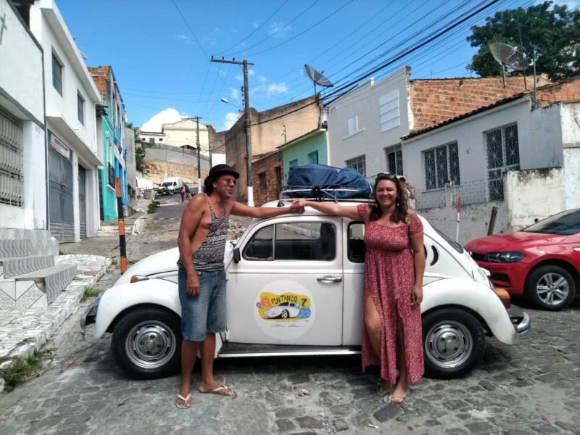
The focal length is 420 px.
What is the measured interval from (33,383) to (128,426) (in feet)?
4.72

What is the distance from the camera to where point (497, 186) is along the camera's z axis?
11.6m

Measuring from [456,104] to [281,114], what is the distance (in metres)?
14.7

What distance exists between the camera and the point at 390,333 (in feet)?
10.8

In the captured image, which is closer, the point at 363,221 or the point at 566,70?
the point at 363,221

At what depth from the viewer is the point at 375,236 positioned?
3285mm

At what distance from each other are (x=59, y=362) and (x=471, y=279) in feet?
13.4

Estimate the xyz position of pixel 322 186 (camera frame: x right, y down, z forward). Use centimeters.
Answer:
(29, -28, 385)

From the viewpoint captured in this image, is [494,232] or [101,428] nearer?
[101,428]

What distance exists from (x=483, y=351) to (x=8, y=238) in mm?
6930

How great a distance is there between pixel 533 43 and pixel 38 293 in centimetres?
3764

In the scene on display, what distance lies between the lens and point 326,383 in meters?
3.68

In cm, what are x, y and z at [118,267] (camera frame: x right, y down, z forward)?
(-389, 113, 963)

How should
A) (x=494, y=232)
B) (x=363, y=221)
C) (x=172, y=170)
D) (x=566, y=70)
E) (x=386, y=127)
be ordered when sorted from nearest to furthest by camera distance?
(x=363, y=221), (x=494, y=232), (x=386, y=127), (x=566, y=70), (x=172, y=170)

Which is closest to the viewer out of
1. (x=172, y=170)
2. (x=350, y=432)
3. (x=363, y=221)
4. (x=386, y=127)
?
(x=350, y=432)

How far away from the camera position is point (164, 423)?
3.01 metres

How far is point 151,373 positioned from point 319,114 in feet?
82.9

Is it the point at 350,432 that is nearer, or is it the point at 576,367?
the point at 350,432

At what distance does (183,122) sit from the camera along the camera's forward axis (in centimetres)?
7481

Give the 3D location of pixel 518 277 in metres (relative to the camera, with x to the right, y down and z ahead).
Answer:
(3.16, 0.83, 5.89)

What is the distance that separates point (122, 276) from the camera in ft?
13.8

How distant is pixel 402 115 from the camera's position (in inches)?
631

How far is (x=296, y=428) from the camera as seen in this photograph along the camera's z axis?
118 inches
